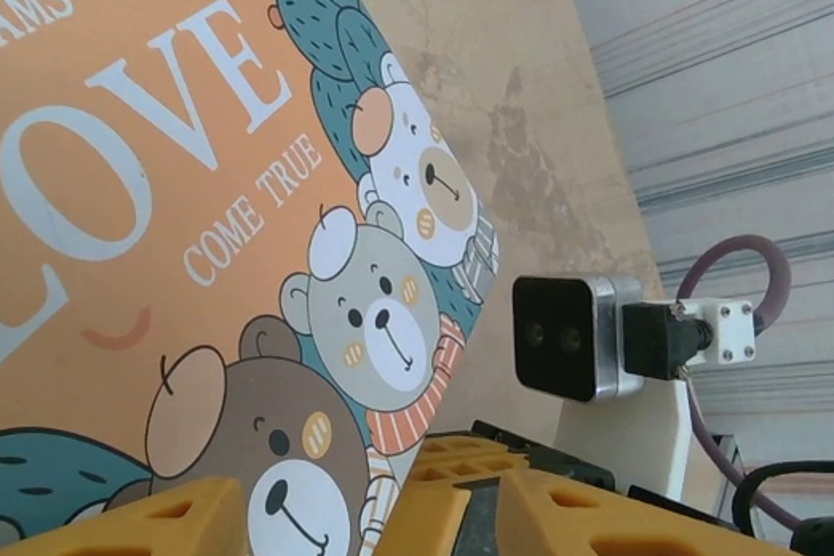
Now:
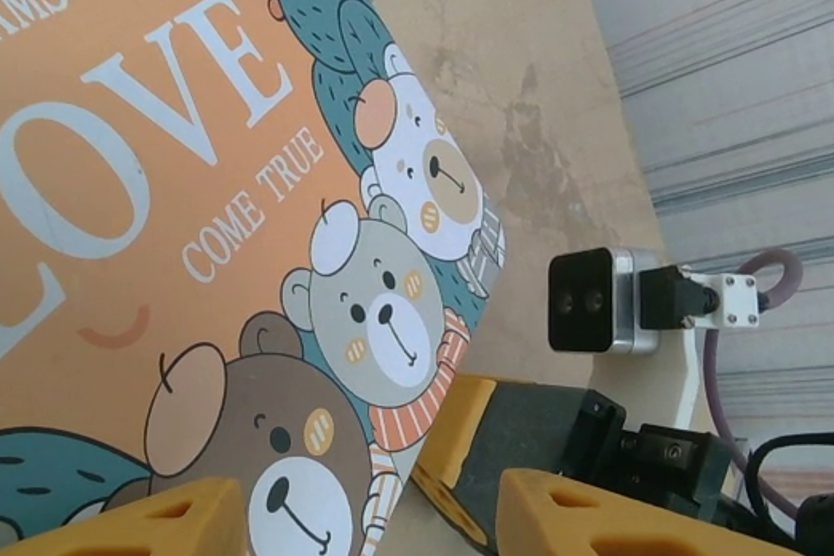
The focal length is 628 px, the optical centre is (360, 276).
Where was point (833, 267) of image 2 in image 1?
[815, 265]
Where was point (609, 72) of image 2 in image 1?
[593, 73]
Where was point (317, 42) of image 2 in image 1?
moved
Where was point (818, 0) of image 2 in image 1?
[798, 1]
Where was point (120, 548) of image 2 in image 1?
on the gripper
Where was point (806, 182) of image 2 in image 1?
[788, 181]
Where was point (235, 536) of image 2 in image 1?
on the gripper
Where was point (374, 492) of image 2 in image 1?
moved
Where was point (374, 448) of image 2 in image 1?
moved
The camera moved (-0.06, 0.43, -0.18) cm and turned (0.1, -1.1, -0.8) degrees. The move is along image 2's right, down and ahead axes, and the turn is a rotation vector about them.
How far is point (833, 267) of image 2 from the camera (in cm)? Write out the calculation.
In image 1: (815, 265)
Lens distortion: small
Without the rotation = (815, 265) rotated by (-0.1, 1.1, 0.8) degrees = (834, 272)
Parallax in y = 272 - 267 = 5 px, too small to triangulate
Estimated depth: about 52.5 cm
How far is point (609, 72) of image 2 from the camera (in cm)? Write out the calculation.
In image 1: (593, 73)
Lens distortion: small
Without the rotation = (593, 73) rotated by (-0.1, 1.1, 0.8) degrees = (610, 76)
Parallax in y = 76 - 72 = 4 px, too small to triangulate
Estimated depth: about 50.9 cm
